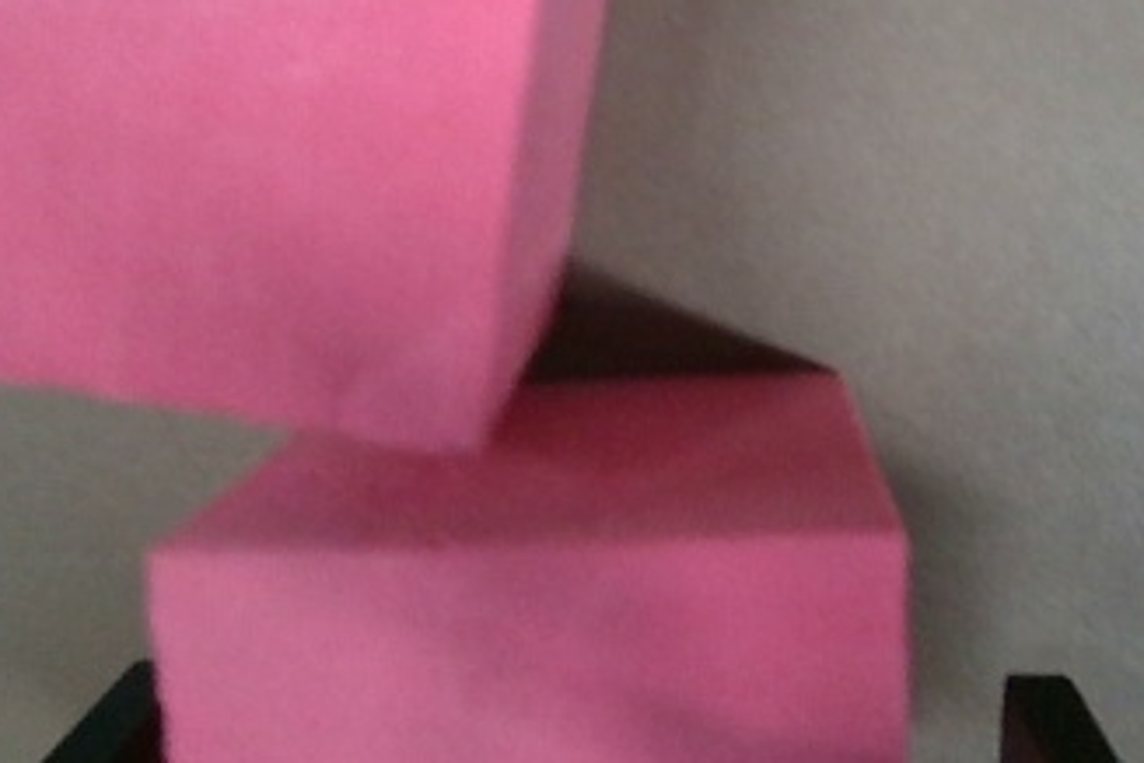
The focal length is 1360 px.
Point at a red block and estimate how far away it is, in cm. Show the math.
Location: (544, 747)
Opposite edges: (162, 703), (907, 703)
Apparent size = 907 − 162 = 745 px
True size ≈ 5.7 cm
Depth = focal length × true size ÷ apparent size = 1360 × 5.7 ÷ 745 = 10.4 cm
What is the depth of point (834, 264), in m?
0.162
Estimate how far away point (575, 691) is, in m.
0.104
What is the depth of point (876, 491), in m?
0.114
